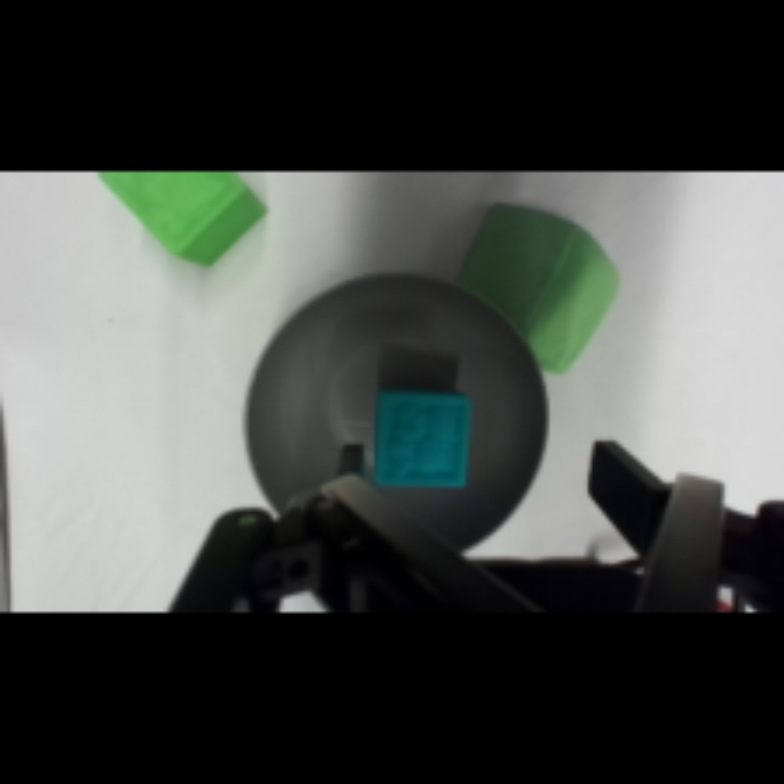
Tell me the width of the small teal blue cube in the real world. Use mm. Roughly is fine.
Answer: 54
